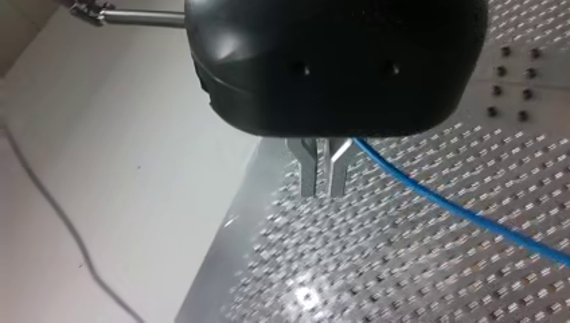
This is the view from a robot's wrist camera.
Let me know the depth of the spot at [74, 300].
about 1.328 meters
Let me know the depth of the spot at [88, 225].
about 1.471 meters
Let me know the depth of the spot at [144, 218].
about 1.401 meters
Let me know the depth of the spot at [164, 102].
about 1.671 meters
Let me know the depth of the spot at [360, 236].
about 0.419 meters
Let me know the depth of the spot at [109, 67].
about 1.917 meters
